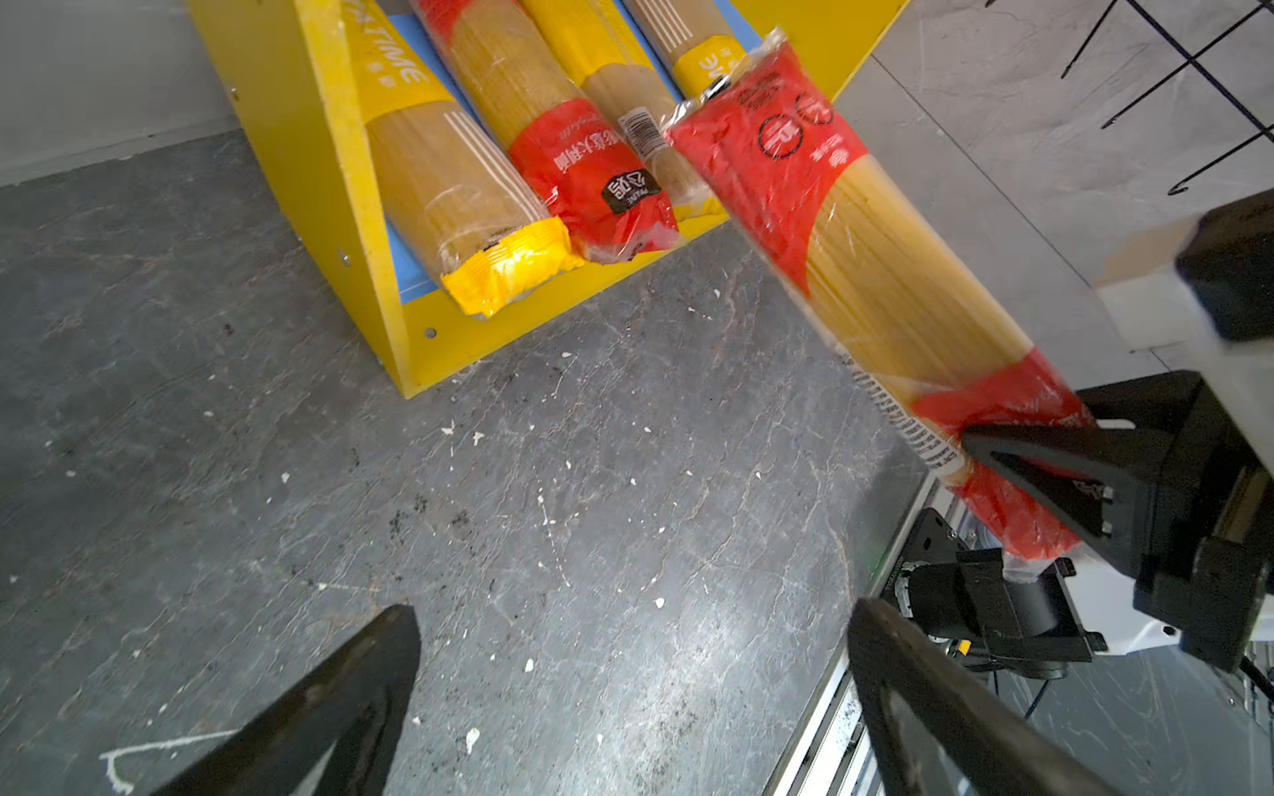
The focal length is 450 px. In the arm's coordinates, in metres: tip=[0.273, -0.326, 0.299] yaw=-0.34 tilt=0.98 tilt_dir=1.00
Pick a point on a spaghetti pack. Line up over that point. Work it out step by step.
Spaghetti pack: at (896, 296)
Going straight down, the gripper lands at: (512, 628)
Gap right in the image ≈ 0.140 m
Gap up in the image ≈ 0.130 m
Image right, in the arm's axes = (cos(yaw), sin(yaw)) = (cos(-0.34), sin(-0.34)) = (0.943, -0.333)
Image up, in the arm's axes = (-sin(yaw), cos(yaw)) = (0.333, 0.943)
Move = gap right × image right + gap up × image up = 0.140 × (0.943, -0.333) + 0.130 × (0.333, 0.943) = (0.175, 0.076) m
Goal = tip + move = (0.273, -0.326) + (0.175, 0.076) = (0.448, -0.250) m
Distance to move = √(0.175² + 0.076²) = 0.191 m
Lined up already (within 0.02 m)? 0.191 ≥ 0.02, so no
